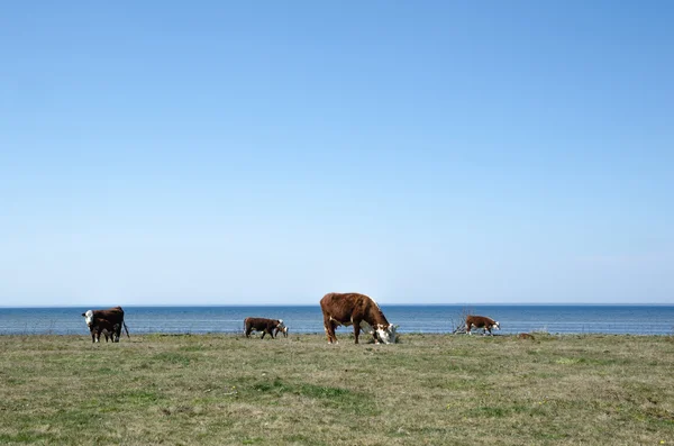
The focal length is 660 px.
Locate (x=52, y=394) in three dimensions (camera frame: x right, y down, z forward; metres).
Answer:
(-7.46, 4.50, 17.41)

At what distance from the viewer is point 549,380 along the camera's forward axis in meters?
20.4

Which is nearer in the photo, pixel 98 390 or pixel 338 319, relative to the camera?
pixel 98 390

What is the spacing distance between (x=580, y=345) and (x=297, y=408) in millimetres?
22301

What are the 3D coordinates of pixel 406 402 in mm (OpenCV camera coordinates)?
(1739, 4525, 16734)

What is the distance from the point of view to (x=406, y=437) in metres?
13.1

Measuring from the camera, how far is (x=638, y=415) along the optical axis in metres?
15.5

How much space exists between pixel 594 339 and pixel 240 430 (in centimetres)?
3047

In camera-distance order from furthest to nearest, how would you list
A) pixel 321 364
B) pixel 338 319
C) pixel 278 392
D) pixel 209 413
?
pixel 338 319 → pixel 321 364 → pixel 278 392 → pixel 209 413

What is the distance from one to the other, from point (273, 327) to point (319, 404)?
94.1ft

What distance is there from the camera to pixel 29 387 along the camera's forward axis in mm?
18562

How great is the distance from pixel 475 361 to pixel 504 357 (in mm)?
2002

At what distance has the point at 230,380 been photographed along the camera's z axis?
20031mm

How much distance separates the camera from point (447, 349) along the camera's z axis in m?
30.4

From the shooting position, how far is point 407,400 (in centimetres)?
1702

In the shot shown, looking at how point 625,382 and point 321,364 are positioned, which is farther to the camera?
point 321,364

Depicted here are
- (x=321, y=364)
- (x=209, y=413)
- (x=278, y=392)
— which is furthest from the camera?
(x=321, y=364)

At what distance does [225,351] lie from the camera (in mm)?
29672

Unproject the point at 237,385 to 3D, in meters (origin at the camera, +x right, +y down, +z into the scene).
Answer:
(-2.84, 4.66, 19.00)

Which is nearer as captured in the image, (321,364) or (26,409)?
(26,409)

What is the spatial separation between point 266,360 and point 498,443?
14087 mm

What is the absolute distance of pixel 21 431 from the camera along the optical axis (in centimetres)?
1325

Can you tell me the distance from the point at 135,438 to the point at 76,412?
3.11 meters
